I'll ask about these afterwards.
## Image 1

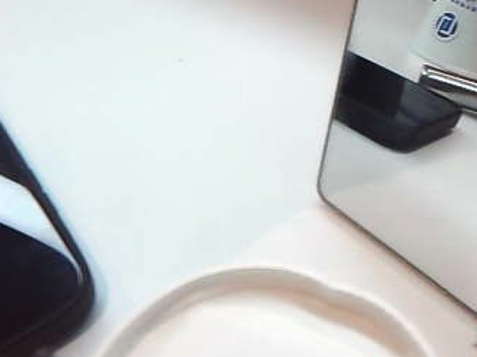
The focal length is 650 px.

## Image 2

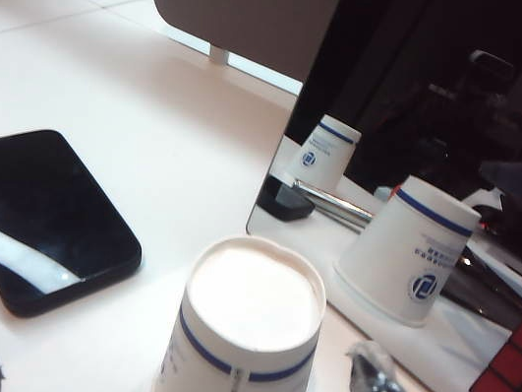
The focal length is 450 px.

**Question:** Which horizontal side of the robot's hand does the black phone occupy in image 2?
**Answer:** Left

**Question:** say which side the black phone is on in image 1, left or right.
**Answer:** Right

